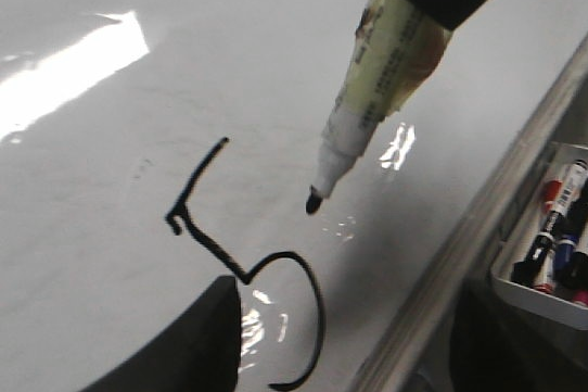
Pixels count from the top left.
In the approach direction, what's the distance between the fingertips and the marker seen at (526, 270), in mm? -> 285
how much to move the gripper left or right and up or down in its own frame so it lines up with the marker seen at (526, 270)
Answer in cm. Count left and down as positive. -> -15.2, 16.7
